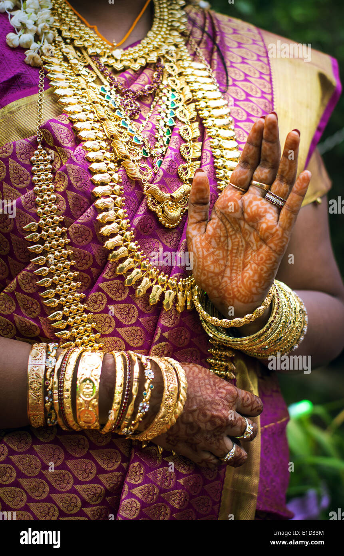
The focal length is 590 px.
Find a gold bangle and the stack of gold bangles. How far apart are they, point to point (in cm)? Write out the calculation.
Gold bangle: at (36, 385), depth ≈ 46.8 cm
Stack of gold bangles: at (88, 383), depth ≈ 46.8 cm
Difference in the image plane ≈ 4.1 cm
Depth difference = 46.8 - 46.8 = 0.0 cm
Distance = √(difference in the image plane² + depth difference²) = √(4.1² + 0.0²) = 4.1 cm
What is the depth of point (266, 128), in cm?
46.2
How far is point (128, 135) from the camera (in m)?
0.526
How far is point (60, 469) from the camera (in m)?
0.500
